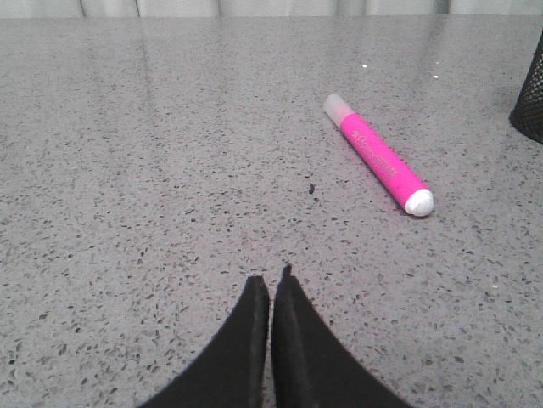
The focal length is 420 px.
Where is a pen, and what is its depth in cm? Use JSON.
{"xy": [408, 190], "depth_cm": 21.7}
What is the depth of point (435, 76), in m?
0.39
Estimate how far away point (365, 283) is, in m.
0.18
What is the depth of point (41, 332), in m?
0.17
